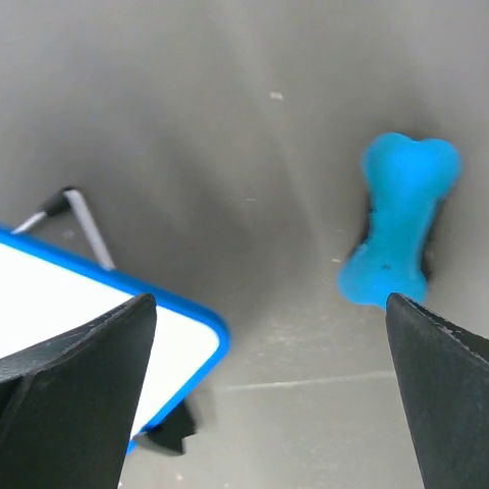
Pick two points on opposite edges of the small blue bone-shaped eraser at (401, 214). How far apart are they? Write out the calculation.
Actual size ≈ 7.0 cm
Opposite edges: (381, 307), (417, 140)
Apparent size = √((417 − 381)² + (307 − 140)²) = 171 px
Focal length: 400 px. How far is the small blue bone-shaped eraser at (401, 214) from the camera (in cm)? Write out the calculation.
Depth = focal length × actual size ÷ apparent size = 400 × 7.0 ÷ 171 = 16.4 cm
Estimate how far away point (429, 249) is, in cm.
17.7
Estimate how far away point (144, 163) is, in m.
0.23
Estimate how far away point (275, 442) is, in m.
0.23
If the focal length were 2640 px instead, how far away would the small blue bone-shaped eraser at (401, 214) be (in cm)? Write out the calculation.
Depth = focal length × actual size ÷ apparent size = 2640 × 7.0 ÷ 171 = 108.1 cm
